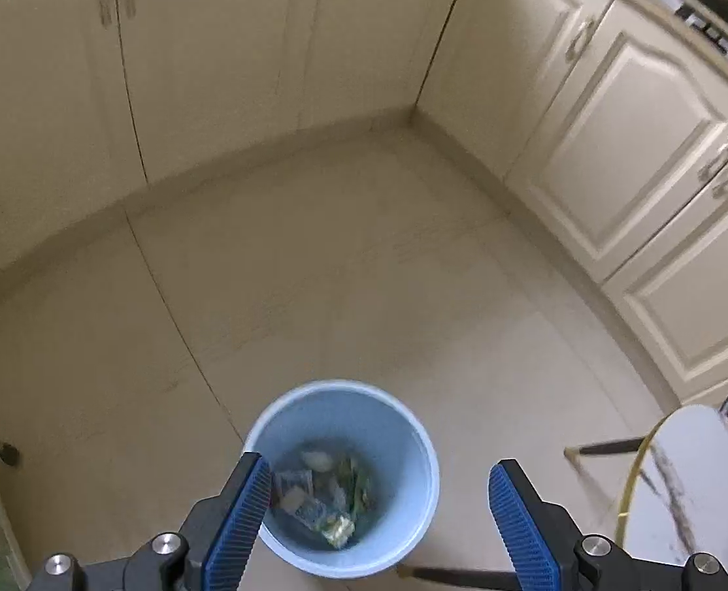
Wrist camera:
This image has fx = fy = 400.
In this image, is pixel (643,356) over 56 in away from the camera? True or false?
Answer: false
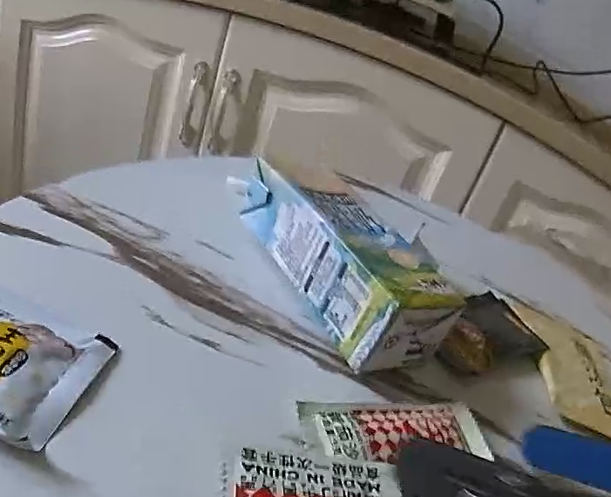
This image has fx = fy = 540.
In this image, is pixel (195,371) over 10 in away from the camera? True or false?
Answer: false
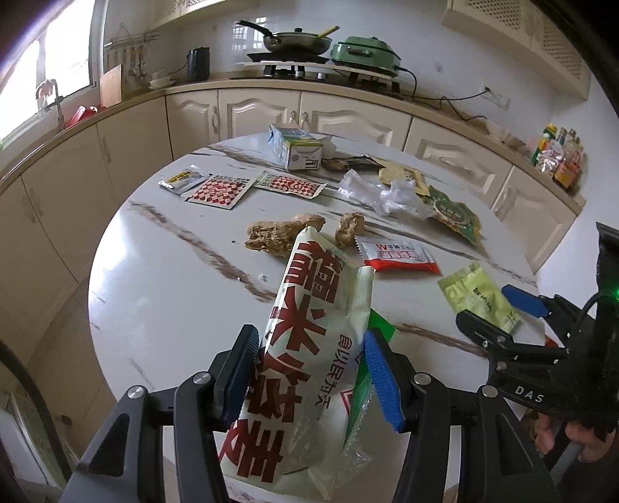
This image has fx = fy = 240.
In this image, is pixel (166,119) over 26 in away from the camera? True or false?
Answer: true
